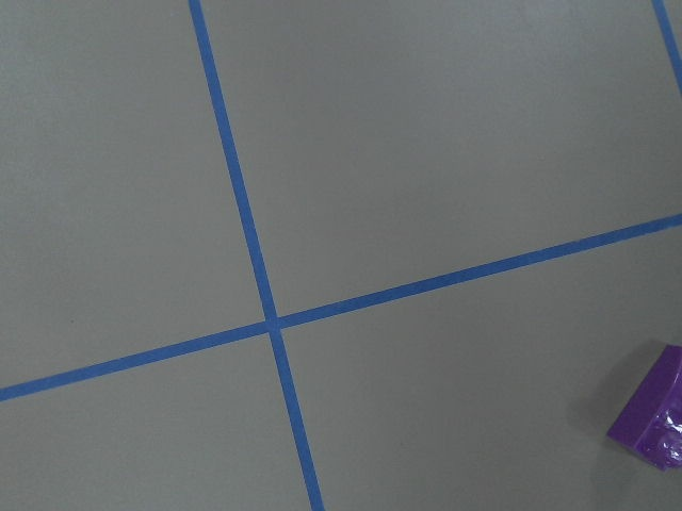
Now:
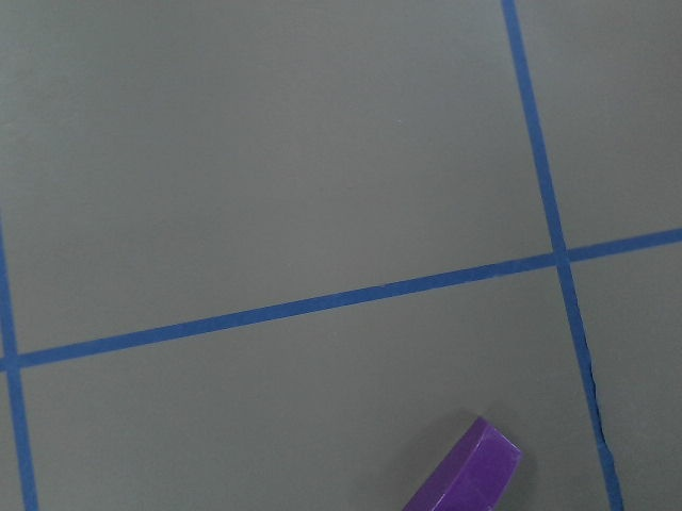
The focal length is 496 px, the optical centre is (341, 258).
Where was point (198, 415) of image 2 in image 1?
[435, 359]
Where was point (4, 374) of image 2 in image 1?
[267, 334]
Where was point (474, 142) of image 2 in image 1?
[642, 116]
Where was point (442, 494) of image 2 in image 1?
[659, 404]
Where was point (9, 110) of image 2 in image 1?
[249, 110]
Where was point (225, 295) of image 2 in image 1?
[448, 256]
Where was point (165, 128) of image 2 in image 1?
[384, 119]
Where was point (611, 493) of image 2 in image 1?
out of view
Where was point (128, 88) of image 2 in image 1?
[349, 87]
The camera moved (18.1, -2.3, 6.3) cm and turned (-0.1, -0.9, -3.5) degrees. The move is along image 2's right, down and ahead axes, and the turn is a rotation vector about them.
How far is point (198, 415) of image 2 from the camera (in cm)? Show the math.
Same point in image 1: (435, 359)
Lens distortion: small
With the camera's turn undone = (435, 359) rotated by (0.1, 0.9, 3.5) degrees = (437, 364)
Parallax in x = 437 - 198 = 239 px
Pixels from centre = 437 - 341 = 96 px
Depth = (focal length × move right - pixels from centre × move ahead) / parallax = (496 × 18.1 - 96 × 6.3) / 239 = (8977.6 - 604.8) / 239 = 8372.8 / 239 = 35.0 cm
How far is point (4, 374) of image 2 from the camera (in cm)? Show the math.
Same point in image 1: (267, 334)
Lens distortion: small
With the camera's turn undone = (267, 334) rotated by (0.1, 0.9, 3.5) degrees = (271, 329)
Parallax in x = 271 - 4 = 267 px
Pixels from centre = 271 - 341 = -70 px
Depth = (focal length × move right - pixels from centre × move ahead) / parallax = (496 × 18.1 - (-70) × 6.3) / 267 = (8977.6 - (-441)) / 267 = 9418.6 / 267 = 35.3 cm
